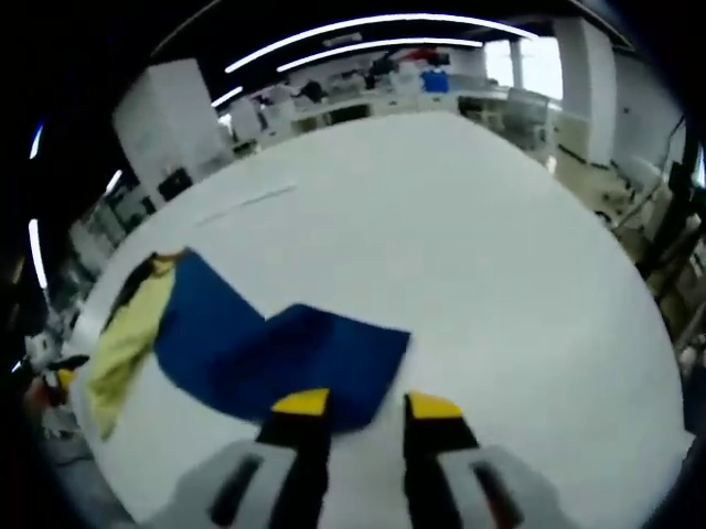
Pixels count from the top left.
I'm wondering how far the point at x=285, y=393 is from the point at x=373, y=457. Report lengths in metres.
approx. 0.077 m
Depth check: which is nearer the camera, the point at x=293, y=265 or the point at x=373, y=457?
the point at x=373, y=457
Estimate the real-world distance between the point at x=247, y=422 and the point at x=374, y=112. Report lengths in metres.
approx. 2.331 m
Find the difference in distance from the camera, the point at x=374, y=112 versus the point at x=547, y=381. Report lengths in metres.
approx. 1.608 m
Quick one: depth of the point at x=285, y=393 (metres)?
approx. 0.147 m
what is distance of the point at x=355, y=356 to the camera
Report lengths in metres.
approx. 0.156 m
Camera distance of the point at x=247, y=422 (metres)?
approx. 0.136 m
